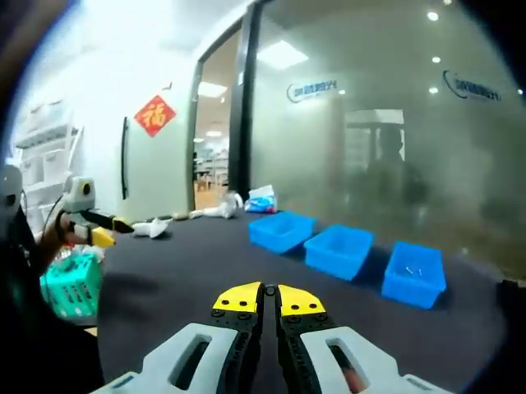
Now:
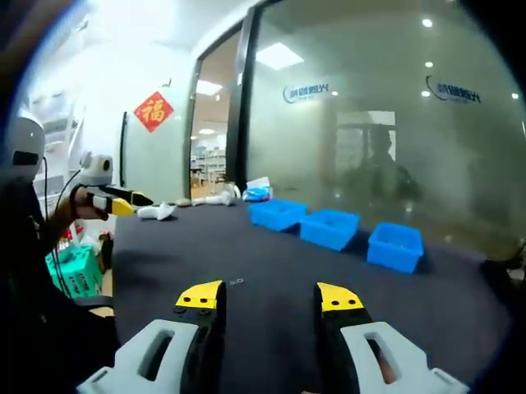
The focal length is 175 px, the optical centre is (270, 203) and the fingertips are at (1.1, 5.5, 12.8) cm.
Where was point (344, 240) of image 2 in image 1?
[356, 266]
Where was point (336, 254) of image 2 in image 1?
[346, 285]
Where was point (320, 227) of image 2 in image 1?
[329, 254]
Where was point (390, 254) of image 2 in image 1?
[409, 289]
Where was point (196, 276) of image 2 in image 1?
[188, 304]
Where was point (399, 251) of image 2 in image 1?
[419, 287]
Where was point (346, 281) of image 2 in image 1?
[355, 318]
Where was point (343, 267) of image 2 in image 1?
[353, 301]
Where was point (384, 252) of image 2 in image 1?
[401, 286]
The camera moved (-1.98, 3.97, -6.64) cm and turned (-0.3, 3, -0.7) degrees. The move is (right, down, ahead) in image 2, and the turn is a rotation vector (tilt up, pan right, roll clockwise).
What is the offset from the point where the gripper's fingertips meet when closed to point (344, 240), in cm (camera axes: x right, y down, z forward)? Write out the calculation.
Match in image 1: (356, 266)
Lens distortion: too large to triangulate
Estimated depth ≈ 35.0 cm
Right of the camera ≈ 16.1 cm
Down from the camera ≈ 8.1 cm
Offset = (right, down, depth) − fingertips = (16.1, 8.1, 35.0) − (1.1, 5.5, 12.8) = (15.0, 2.6, 22.2) cm
Would closing now pinch that exact spot? no
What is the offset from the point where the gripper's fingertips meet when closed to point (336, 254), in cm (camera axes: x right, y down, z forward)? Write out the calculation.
Match in image 1: (346, 285)
Lens distortion: too large to triangulate
Estimated depth ≈ 34.7 cm
Right of the camera ≈ 14.2 cm
Down from the camera ≈ 11.0 cm
Offset = (right, down, depth) − fingertips = (14.2, 11.0, 34.7) − (1.1, 5.5, 12.8) = (13.1, 5.5, 21.9) cm
Would closing now pinch that exact spot? no
